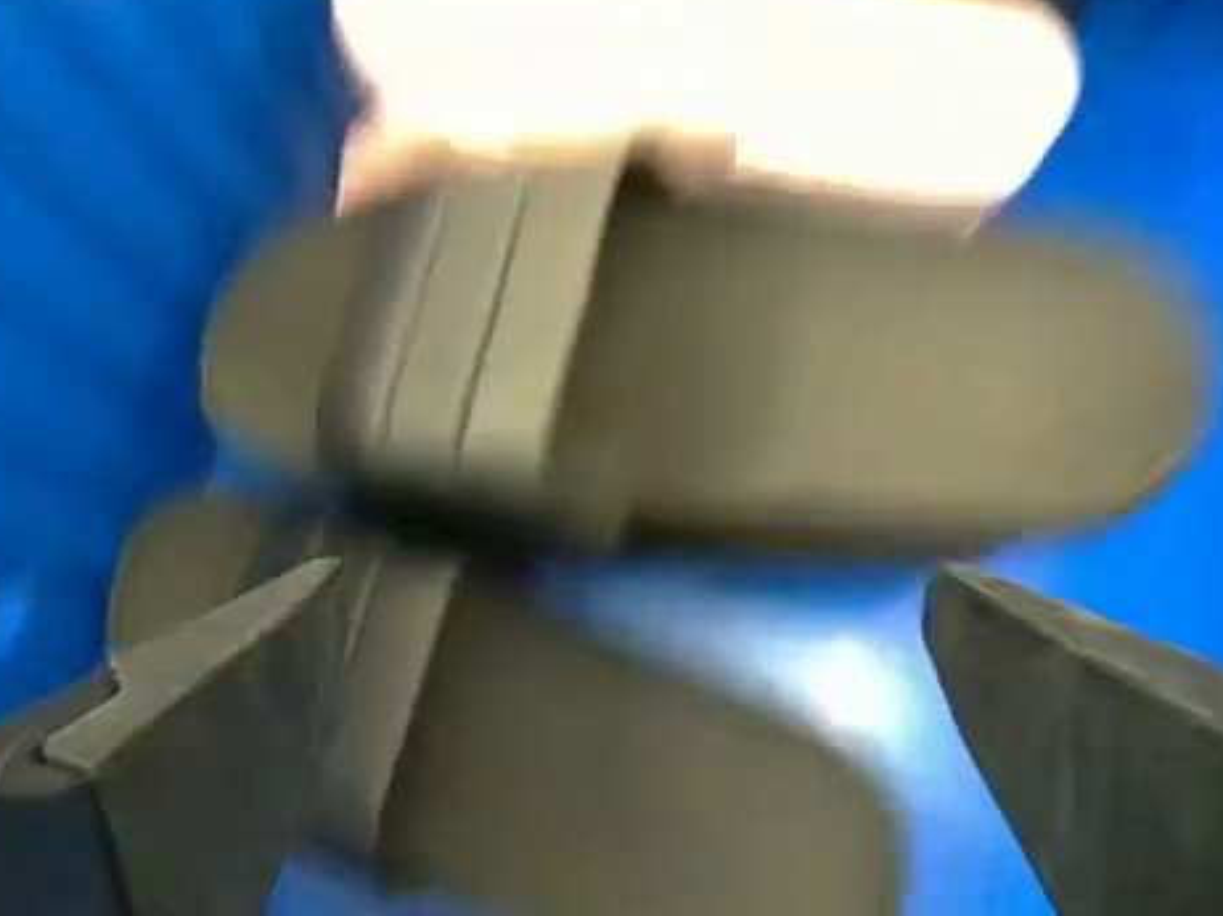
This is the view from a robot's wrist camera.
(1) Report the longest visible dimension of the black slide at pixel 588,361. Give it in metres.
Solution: 0.28 metres
